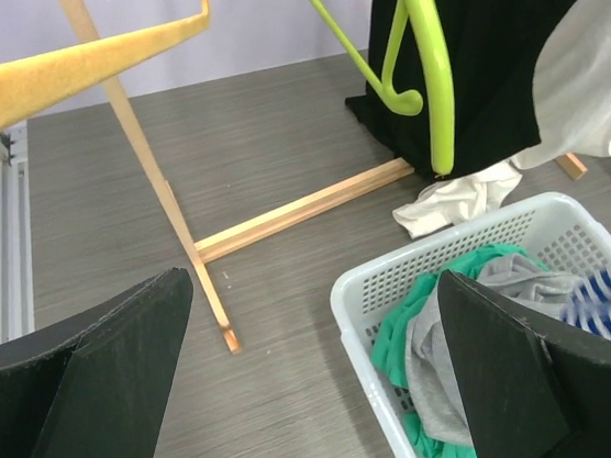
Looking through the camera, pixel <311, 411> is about five hundred ten millimetres away.
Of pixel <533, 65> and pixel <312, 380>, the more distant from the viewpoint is pixel <312, 380>.
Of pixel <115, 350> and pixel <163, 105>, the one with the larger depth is pixel <163, 105>.
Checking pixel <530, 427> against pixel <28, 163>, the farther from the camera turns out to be pixel <28, 163>.
